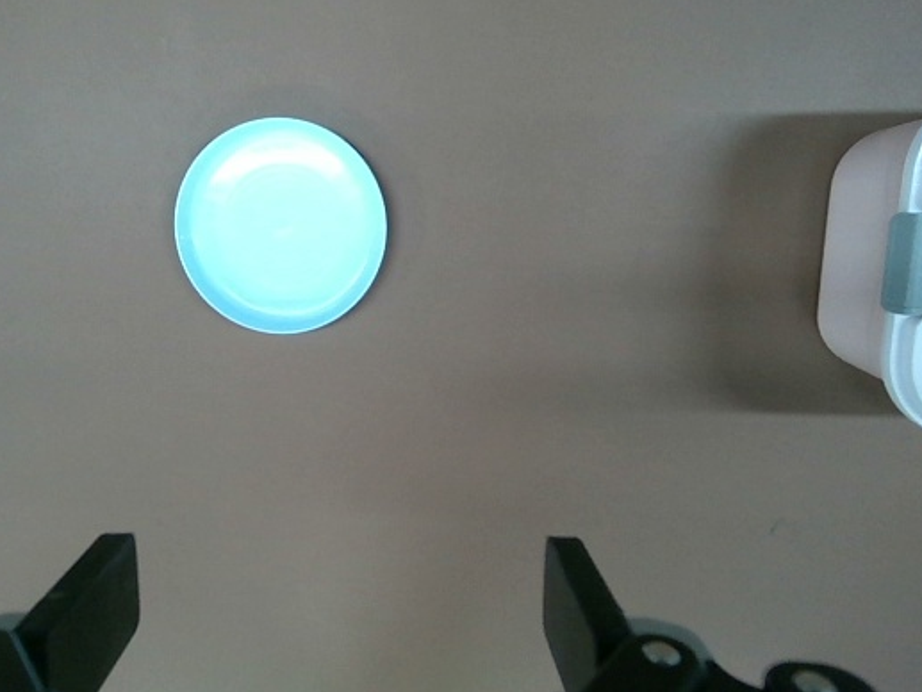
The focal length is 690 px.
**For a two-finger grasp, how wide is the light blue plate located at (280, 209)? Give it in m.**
I'd estimate 0.183 m.

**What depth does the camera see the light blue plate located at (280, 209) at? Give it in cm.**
60.5 cm or so.

